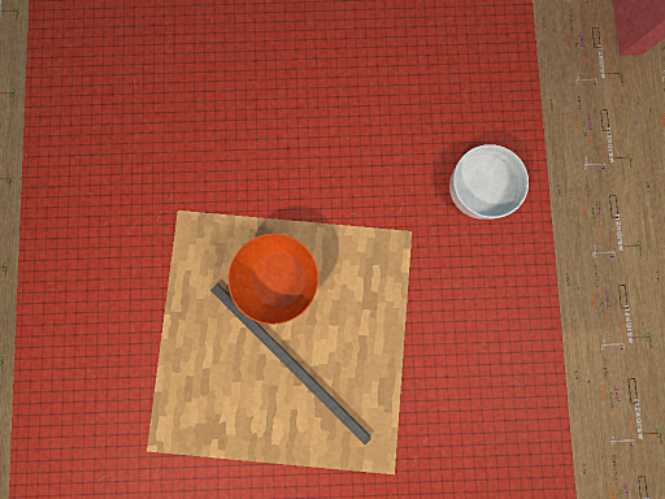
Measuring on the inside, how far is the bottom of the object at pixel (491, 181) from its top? ~0.020m
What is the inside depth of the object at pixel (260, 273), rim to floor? ~0.035m
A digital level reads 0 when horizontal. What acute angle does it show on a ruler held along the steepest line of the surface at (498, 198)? ~0°
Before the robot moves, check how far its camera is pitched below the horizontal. ~85°
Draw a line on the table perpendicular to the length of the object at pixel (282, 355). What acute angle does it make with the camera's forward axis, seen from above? ~44°
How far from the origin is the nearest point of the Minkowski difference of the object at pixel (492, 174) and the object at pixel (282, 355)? ~0.255m
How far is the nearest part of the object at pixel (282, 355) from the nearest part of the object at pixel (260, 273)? ~0.015m
